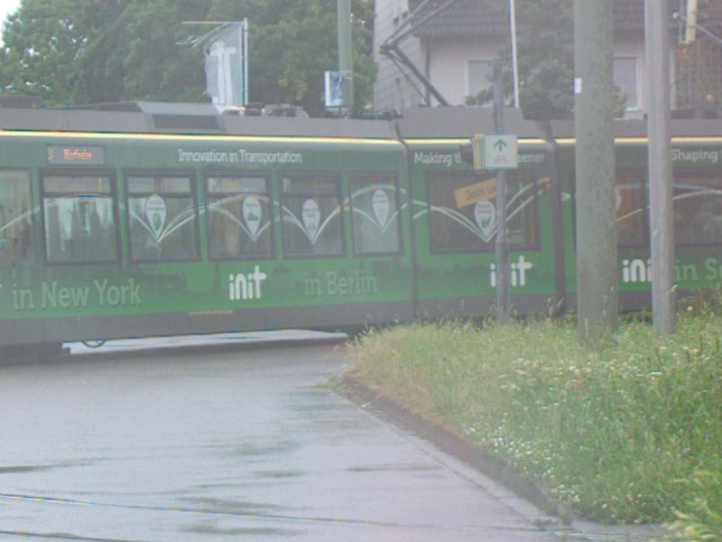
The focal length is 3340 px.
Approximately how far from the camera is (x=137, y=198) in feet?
145

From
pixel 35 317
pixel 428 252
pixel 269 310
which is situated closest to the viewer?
pixel 35 317

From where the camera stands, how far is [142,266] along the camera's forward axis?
145ft

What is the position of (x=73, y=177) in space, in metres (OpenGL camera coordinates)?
(-3.71, 1.21, -43.18)

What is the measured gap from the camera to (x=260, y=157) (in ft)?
153

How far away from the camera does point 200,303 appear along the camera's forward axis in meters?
45.3

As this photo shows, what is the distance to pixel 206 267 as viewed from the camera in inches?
1789

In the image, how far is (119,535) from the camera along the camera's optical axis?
16724mm

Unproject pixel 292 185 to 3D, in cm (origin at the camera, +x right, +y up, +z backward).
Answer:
(-97, 121, -4727)

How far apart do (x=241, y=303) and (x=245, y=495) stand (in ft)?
87.3

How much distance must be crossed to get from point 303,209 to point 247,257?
60.1 inches

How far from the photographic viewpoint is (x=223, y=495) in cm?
1943

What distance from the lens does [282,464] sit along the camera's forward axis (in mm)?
22062

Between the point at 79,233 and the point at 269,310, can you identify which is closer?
the point at 79,233

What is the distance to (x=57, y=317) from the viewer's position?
141ft

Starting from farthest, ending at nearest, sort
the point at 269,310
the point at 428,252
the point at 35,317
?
the point at 428,252, the point at 269,310, the point at 35,317

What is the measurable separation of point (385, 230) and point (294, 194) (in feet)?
7.47

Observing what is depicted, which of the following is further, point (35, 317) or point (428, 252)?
point (428, 252)

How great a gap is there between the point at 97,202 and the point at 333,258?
5.46 m

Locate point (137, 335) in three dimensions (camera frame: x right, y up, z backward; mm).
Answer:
(-2980, -855, -44432)

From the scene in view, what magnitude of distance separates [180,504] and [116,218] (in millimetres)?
25308

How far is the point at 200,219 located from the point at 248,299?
153 centimetres
